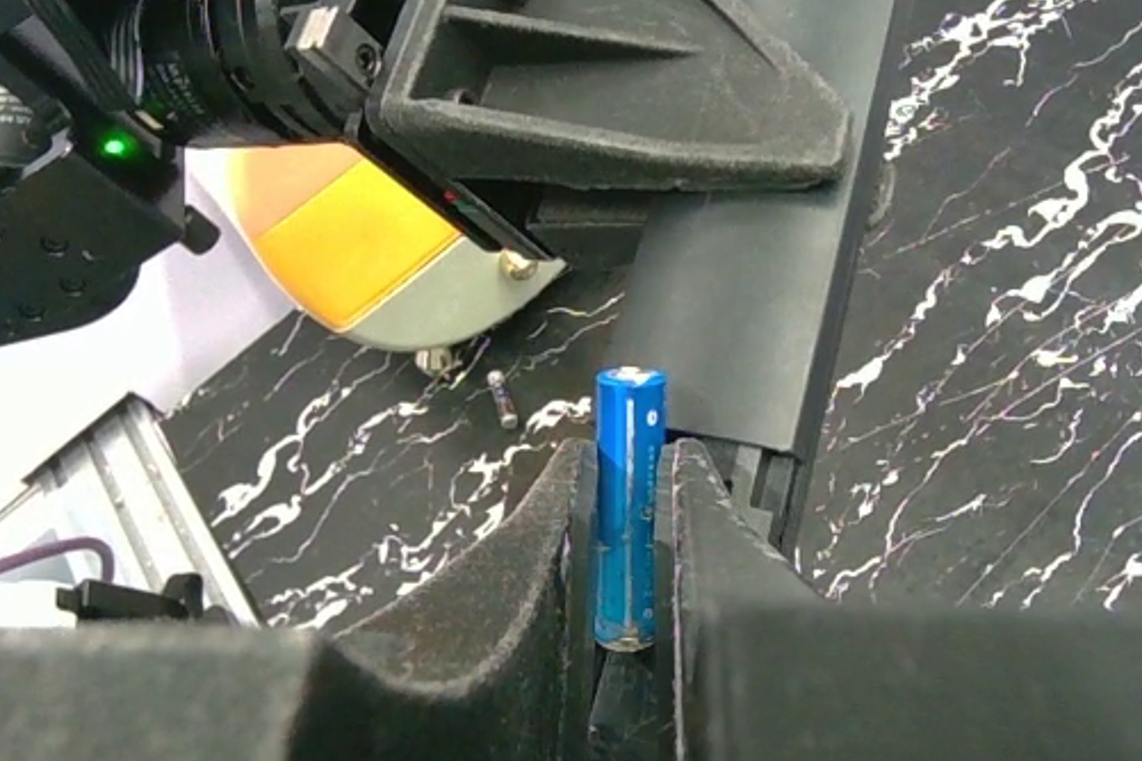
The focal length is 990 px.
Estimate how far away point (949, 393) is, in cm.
54.2
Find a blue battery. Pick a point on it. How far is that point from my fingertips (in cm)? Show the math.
Where the fingertips would meet: at (631, 462), depth ≈ 14.9 cm
Blue battery: at (630, 390), depth ≈ 14.0 cm
Ahead = object depth - fingertip depth = 14.0 - 14.9 = -0.9 cm
Right of the fingertips ≈ 0.0 cm
Down from the fingertips ≈ -1.1 cm
Total distance = √(ahead² + right² + down²) = √((-0.9)² + 0.0² + (-1.1)²) = 1.4 cm
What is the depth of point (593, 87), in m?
0.177
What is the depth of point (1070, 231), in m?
0.580
